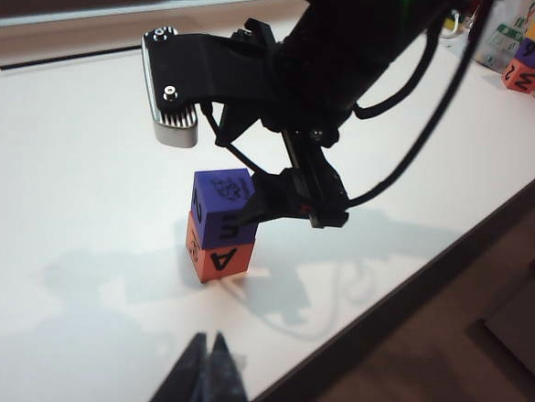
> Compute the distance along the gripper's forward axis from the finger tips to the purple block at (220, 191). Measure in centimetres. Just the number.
24.5
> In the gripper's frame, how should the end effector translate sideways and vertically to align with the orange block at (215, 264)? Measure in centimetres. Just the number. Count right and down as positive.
(-2.6, 17.9)
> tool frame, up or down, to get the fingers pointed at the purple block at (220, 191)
down
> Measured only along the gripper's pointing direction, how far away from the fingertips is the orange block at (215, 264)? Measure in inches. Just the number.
9.6
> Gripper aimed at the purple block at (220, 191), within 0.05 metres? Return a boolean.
False
